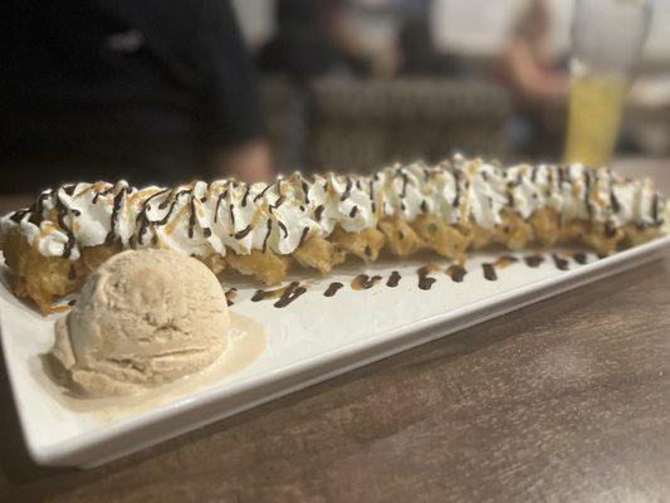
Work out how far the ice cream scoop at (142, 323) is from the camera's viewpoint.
32.0 cm
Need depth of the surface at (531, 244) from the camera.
44.2 cm
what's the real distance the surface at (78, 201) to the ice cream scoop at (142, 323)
7.4 cm
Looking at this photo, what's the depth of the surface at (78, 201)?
36.7 cm
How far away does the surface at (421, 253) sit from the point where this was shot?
42.2 cm
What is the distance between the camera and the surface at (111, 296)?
32.3 cm
